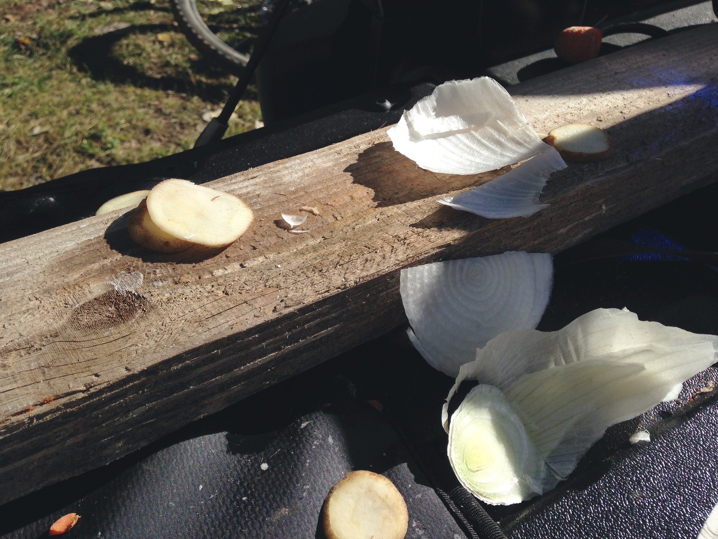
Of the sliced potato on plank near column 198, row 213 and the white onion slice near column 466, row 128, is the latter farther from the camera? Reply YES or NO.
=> YES
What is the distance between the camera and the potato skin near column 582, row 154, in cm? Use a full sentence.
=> The distance from the camera to the potato skin near column 582, row 154 is 37.8 centimeters.
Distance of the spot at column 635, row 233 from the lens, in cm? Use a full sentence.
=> In this image, the depth of the spot at column 635, row 233 is roughly 43.9 centimeters.
